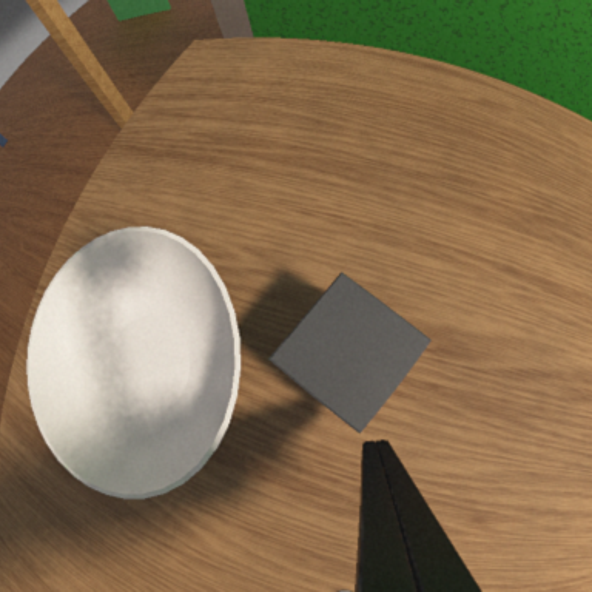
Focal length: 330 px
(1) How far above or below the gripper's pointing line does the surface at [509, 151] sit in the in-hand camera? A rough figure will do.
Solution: up 7 in
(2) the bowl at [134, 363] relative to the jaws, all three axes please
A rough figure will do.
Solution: left 6 in, then up 0 in, then forward 3 in
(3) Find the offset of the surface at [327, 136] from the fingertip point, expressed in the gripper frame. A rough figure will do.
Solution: left 0 in, then up 7 in, then forward 7 in
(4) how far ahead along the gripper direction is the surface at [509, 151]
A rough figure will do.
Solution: 6 in
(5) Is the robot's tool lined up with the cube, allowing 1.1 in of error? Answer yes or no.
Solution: no
